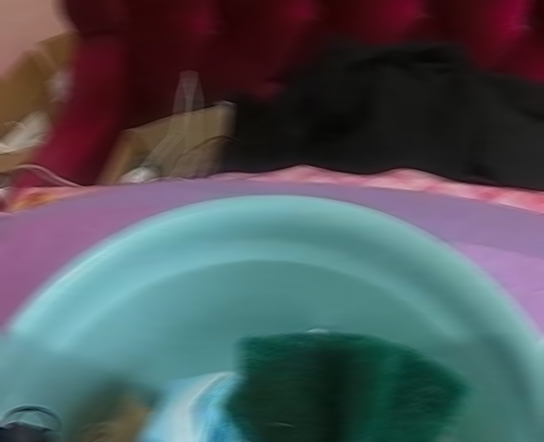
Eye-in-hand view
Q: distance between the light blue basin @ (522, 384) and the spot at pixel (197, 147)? 76.0 centimeters
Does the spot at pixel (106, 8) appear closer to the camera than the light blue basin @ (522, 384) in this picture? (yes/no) no
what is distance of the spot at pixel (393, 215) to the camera 31.1 centimeters
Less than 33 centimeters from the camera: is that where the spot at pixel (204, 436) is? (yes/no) yes
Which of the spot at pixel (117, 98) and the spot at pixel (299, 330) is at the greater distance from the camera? the spot at pixel (117, 98)
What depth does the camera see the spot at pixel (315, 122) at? 69.1 centimeters
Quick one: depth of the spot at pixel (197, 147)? 84.3 centimeters
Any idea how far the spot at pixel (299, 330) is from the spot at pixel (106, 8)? 89.4 centimeters
